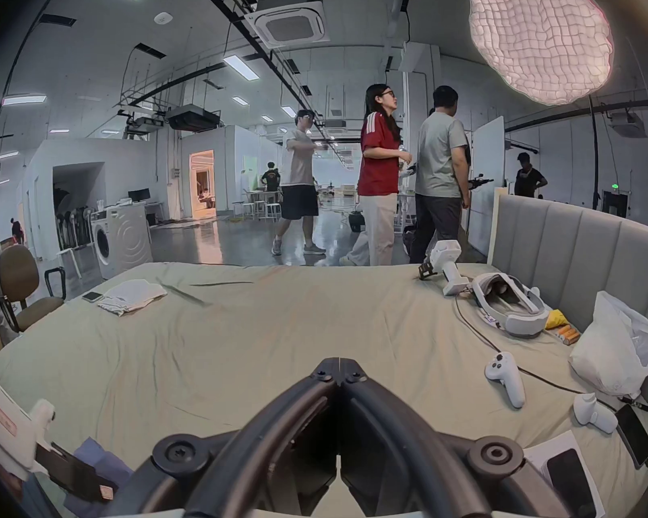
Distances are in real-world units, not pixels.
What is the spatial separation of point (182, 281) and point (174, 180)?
709.8 centimetres

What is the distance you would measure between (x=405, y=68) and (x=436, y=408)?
5.538 m

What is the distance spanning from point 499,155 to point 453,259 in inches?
85.72

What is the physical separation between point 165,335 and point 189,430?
0.317 meters

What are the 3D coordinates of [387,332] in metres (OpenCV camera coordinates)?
(0.153, 0.179, 0.522)

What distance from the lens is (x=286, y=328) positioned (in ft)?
1.815

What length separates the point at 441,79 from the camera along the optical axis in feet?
13.597

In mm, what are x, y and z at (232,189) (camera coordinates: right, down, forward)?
(-2769, -2076, 6393)

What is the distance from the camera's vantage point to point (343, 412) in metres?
0.080

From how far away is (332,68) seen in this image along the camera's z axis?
5072mm

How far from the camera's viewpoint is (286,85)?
15.055ft

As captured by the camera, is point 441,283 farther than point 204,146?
No

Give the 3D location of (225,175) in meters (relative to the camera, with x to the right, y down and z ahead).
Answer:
(-3.015, -2.513, 6.287)

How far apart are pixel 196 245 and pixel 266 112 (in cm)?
518.1

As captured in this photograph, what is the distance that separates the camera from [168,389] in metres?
0.333

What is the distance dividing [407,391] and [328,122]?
7.671 meters

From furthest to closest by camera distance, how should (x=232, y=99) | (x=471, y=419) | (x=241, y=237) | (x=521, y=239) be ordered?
(x=232, y=99)
(x=241, y=237)
(x=521, y=239)
(x=471, y=419)

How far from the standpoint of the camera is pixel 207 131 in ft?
19.272

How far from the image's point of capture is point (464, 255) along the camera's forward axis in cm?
253.6

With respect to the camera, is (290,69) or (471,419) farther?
(290,69)

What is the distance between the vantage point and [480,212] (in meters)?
2.515

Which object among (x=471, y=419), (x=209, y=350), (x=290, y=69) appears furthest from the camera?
(x=290, y=69)

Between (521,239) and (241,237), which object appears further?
(241,237)
